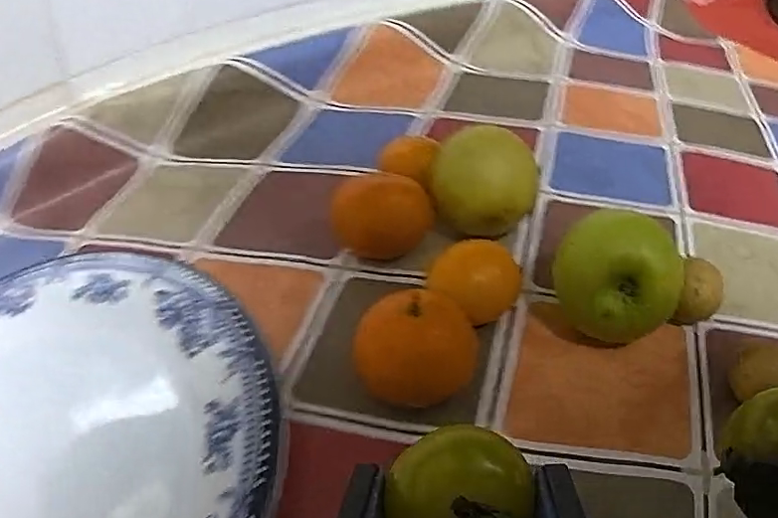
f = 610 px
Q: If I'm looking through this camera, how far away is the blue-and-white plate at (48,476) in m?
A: 0.180 m, roughly.
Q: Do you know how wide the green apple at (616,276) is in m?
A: It's about 0.049 m across.
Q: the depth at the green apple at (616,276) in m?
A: Roughly 0.209 m.
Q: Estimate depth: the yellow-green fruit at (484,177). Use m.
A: I'd estimate 0.252 m.
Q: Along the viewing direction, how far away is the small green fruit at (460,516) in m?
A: I'd say 0.111 m.
